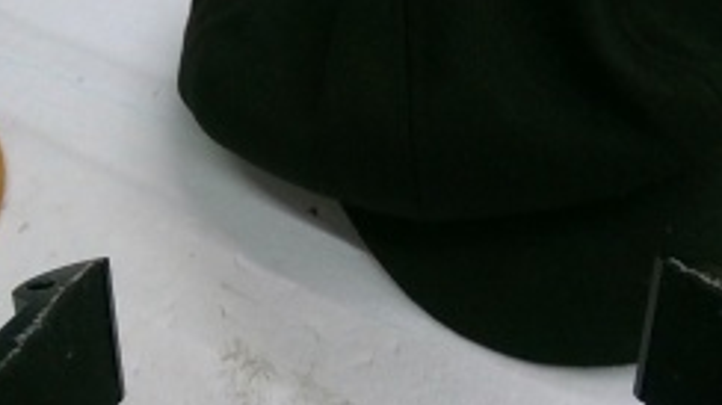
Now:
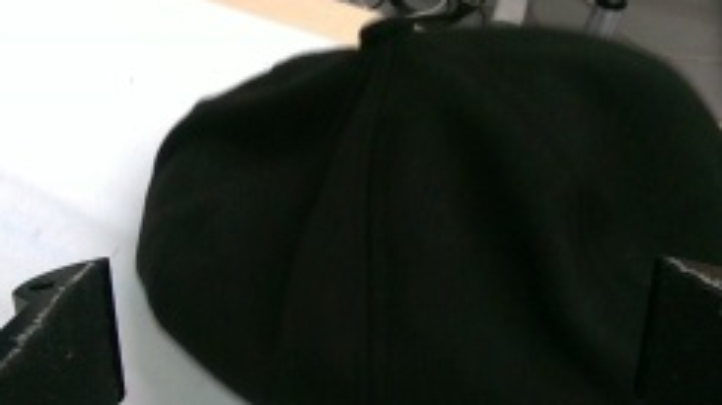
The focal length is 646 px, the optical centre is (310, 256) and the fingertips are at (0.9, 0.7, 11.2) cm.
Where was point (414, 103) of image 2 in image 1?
out of view
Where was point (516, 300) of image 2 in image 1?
[550, 45]
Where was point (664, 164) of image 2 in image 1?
out of view
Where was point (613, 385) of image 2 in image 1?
[647, 118]
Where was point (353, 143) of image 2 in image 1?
out of view
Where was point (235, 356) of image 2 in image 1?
[278, 134]
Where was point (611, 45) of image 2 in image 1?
out of view
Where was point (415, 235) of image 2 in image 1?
out of view
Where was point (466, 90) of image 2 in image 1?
out of view
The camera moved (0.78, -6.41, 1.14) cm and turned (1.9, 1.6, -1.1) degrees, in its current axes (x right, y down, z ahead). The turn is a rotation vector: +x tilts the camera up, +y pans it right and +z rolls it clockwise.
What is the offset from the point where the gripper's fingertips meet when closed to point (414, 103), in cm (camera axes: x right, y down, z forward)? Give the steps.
In image 1: out of view, so can't triangulate
Estimated depth ≈ 19.1 cm
Right of the camera = (x − centre x) × depth ÷ focal length = (414 − 310) × 19.1 ÷ 646 = 3.1 cm
Down from the camera = (y − centre y) × depth ÷ focal length = (103 − 256) × 19.1 ÷ 646 = -4.5 cm
From the fingertips = (right, down, depth) − fingertips = (3.1, -4.5, 19.1) − (0.9, 0.7, 11.2) = (2.2, -5.2, 7.9) cm
Between the fingers? no
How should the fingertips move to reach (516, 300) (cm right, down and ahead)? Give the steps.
In image 1: (550, 45)
Lens distortion: small
With the camera's turn undone = (550, 45) rotated by (-1.9, -1.6, 1.1) degrees = (531, 75)
Parallax in y = 75 − 300 = -225 px
Pixels from centre = 75 − 256 = -181 px
Depth = (focal length × move down − pixels from centre × move ahead) ÷ parallax = (646 × (-6.41) − (-181) × 1.14) ÷ (-225) = (-4140.86 − (-206.34)) ÷ (-225) = -3934.52 ÷ (-225) = 17.5 cm
Right of the camera = (x − centre x) × depth ÷ focal length = (516 − 310) × 17.5 ÷ 646 = 5.6 cm
Down from the camera = (y − centre y) × depth ÷ focal length = (300 − 256) × 17.5 ÷ 646 = 1.2 cm
From the fingertips = (right, down, depth) − fingertips = (5.6, 1.2, 17.5) − (0.9, 0.7, 11.2) = (4.7, 0.5, 6.3) cm
Between the fingers? no
